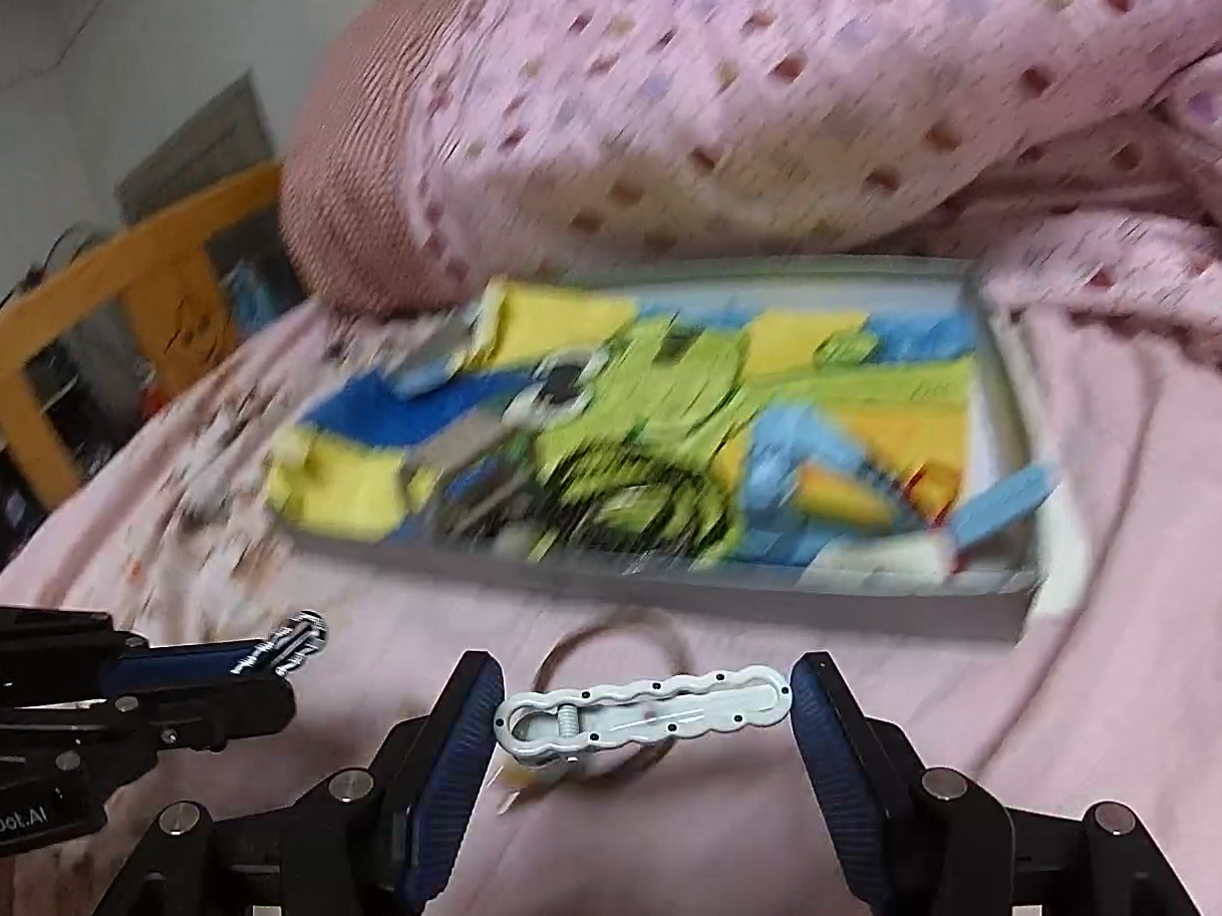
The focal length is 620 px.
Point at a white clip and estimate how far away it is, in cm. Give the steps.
Location: (536, 725)
Edge pixels: (639, 681), (647, 745)
Span in pixels = √((647 - 639)² + (745 - 681)²) = 64 px
Actual span ≈ 1.2 cm
Depth = focal length × actual span / span in pixels = 620 × 1.2 / 64 = 11.6 cm
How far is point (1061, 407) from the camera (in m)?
0.246
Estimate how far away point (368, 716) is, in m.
0.203
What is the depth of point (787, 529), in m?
0.198
